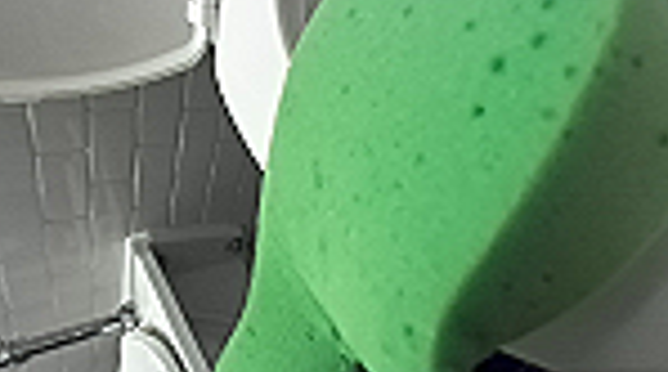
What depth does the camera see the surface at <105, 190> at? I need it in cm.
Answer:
74.8 cm
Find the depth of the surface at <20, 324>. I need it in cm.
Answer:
80.3 cm
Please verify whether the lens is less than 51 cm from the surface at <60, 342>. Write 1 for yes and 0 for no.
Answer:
0
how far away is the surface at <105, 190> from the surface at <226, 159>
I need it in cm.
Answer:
24.7 cm
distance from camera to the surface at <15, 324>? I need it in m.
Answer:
0.795 m
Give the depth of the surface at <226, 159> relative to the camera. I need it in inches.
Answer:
34.5 in
